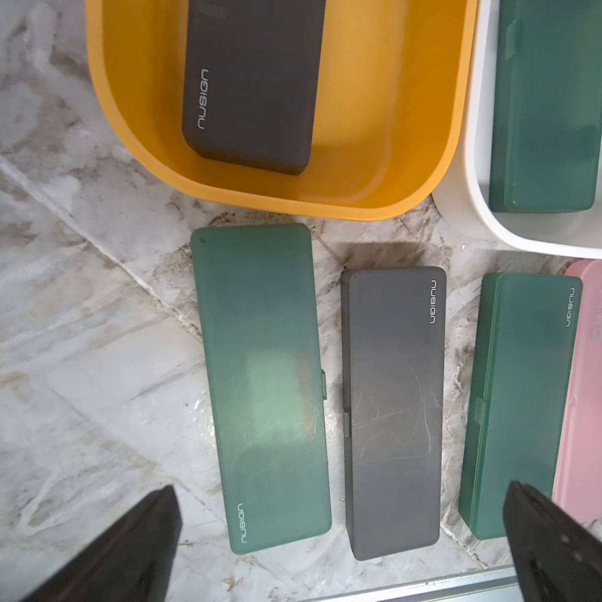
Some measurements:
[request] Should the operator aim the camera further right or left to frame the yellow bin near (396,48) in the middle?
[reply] Right
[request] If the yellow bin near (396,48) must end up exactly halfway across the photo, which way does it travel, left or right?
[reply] Left
